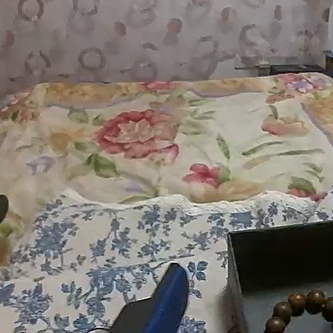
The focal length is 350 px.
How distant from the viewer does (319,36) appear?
1880mm

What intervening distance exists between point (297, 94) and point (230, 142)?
40.5 centimetres

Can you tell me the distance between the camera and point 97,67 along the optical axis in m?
1.94

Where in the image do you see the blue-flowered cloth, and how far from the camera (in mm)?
(100, 282), 271 mm

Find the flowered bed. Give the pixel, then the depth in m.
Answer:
[168,146], 0.966 m

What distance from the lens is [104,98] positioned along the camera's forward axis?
1.24 meters

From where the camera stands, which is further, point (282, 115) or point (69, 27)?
point (69, 27)

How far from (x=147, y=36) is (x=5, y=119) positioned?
1.04m

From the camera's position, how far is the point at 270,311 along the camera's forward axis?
227mm

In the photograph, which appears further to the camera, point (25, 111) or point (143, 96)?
point (143, 96)

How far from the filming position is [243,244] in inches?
8.84

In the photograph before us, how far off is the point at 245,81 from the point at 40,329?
1.21 metres

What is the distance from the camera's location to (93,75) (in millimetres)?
1959

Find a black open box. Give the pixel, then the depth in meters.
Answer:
[282,248], 0.227 meters

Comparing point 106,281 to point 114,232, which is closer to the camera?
point 106,281

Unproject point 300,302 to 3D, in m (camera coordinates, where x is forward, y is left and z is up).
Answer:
(0.221, -0.090, -0.097)

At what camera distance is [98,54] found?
6.229 feet

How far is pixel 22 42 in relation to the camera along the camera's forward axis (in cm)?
179.8

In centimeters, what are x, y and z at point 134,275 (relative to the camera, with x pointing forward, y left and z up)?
(27.3, 3.0, -8.6)

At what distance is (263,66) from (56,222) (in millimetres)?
1744
